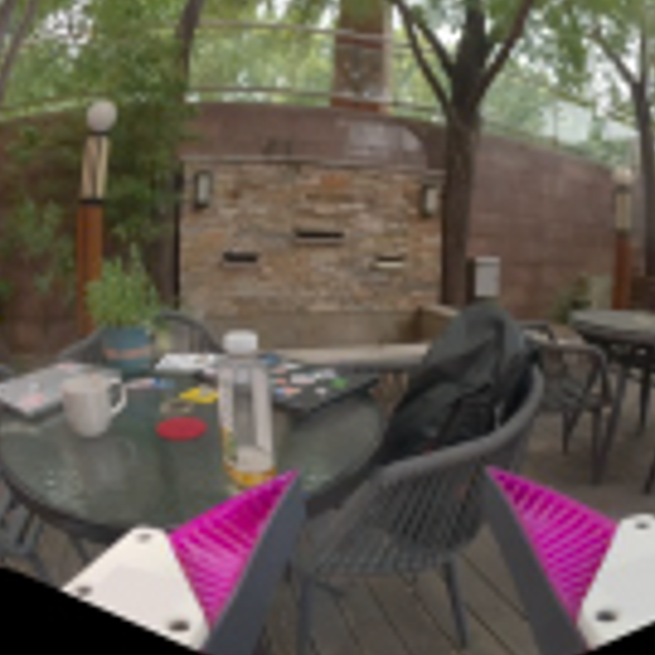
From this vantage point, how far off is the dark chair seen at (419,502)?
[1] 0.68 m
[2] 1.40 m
[1] 0.68 m

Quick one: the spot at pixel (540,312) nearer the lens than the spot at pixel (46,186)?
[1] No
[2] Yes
[1] No

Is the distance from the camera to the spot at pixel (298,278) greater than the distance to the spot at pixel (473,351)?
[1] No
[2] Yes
[2] Yes

